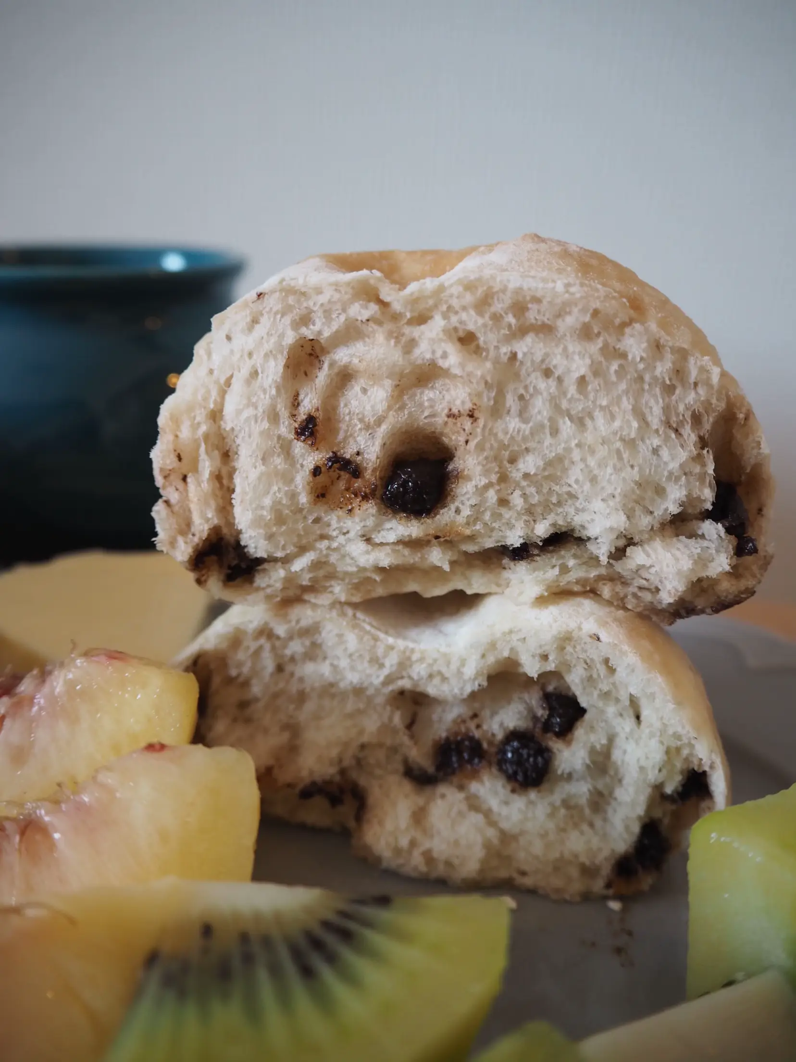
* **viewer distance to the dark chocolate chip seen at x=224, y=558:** 172 mm.
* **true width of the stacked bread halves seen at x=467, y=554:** 82 mm.
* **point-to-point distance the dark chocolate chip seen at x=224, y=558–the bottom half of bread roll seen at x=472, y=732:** 45 mm.
